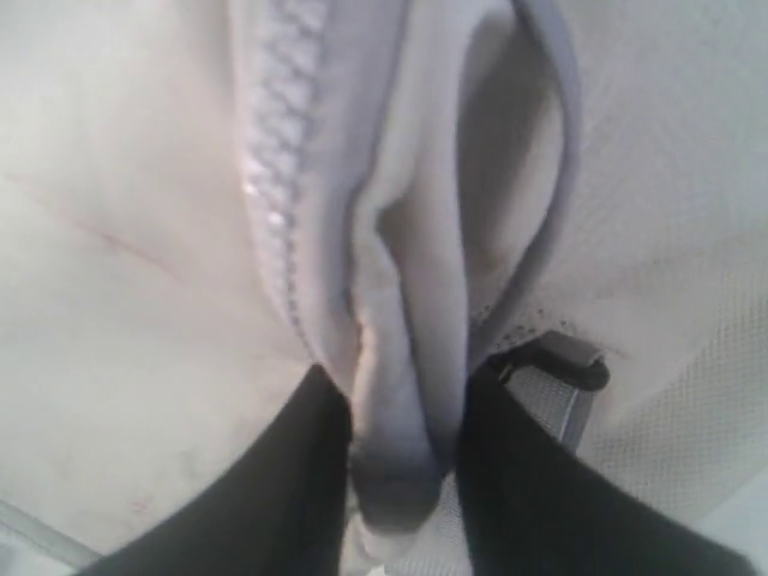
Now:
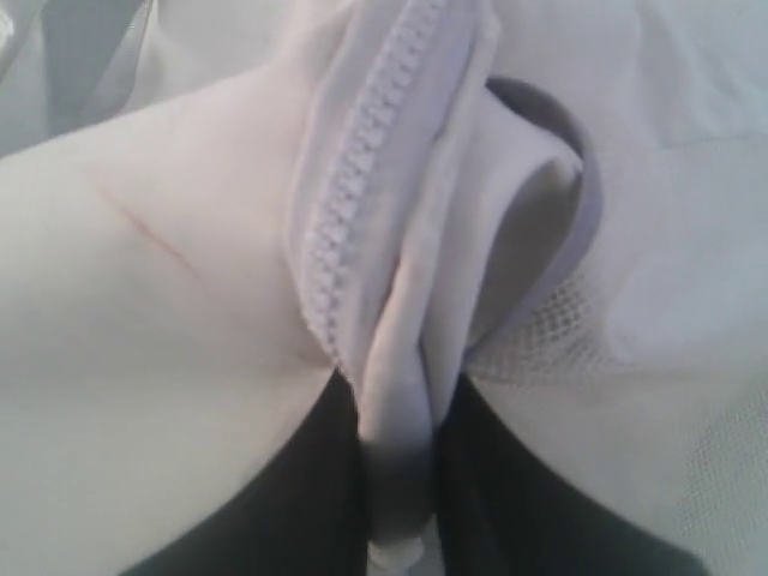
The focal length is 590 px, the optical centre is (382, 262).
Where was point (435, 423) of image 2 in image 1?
on the gripper
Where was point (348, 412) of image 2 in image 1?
on the gripper
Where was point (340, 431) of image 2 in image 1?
on the gripper
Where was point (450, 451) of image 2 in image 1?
on the gripper
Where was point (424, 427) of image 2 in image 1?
moved
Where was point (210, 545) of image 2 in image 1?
on the gripper
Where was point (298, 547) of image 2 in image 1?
on the gripper
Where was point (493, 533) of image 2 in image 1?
on the gripper
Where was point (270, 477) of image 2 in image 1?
on the gripper
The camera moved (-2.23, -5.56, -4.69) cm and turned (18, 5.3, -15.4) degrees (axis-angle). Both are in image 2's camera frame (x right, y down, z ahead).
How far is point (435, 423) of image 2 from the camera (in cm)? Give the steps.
Match in image 1: it moves with the camera, so can't triangulate
Estimated depth: about 9.5 cm
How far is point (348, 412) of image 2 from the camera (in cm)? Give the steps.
Match in image 1: it moves with the camera, so can't triangulate
Estimated depth: about 9.6 cm
